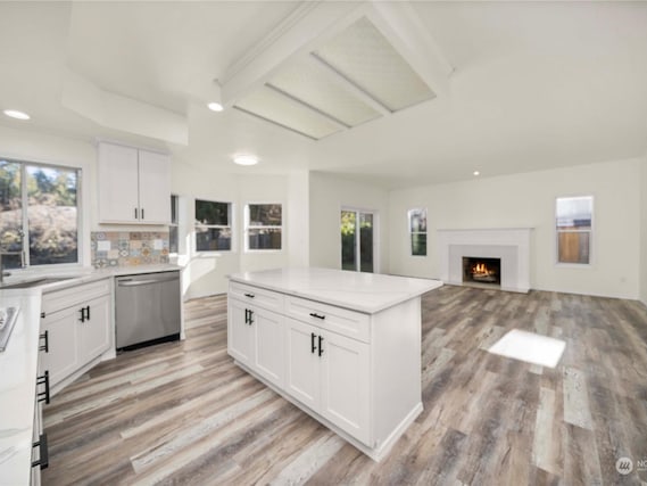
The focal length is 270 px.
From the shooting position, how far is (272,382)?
214 cm

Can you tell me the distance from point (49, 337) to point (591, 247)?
7.82 metres

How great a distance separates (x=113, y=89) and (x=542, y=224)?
721 centimetres

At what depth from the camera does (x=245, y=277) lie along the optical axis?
2.46 metres

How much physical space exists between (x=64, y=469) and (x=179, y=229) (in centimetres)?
415

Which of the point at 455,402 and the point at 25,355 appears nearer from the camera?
the point at 25,355

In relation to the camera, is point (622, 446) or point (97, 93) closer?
point (622, 446)

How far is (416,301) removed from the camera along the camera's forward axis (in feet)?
6.15

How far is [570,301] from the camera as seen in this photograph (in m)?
4.63

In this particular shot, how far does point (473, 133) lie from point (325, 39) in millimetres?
2609

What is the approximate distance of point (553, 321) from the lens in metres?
3.63

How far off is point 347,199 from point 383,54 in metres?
4.42

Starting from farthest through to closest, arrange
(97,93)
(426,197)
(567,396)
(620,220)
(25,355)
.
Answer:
(426,197) → (620,220) → (97,93) → (567,396) → (25,355)

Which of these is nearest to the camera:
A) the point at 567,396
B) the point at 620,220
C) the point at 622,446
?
the point at 622,446

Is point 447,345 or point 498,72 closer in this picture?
point 498,72

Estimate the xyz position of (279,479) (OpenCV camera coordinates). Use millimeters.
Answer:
(-228, 1251, 1439)

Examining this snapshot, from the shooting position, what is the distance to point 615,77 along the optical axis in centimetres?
219

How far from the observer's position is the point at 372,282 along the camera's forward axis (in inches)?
81.0

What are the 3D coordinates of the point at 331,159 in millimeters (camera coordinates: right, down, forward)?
(156, -1409, 4568)

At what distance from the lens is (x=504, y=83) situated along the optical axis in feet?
7.59

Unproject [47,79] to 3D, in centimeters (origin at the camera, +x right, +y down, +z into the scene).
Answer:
(-203, -121, 210)

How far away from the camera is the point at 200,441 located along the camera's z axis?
5.68 ft

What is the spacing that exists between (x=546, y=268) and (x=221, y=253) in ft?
22.4
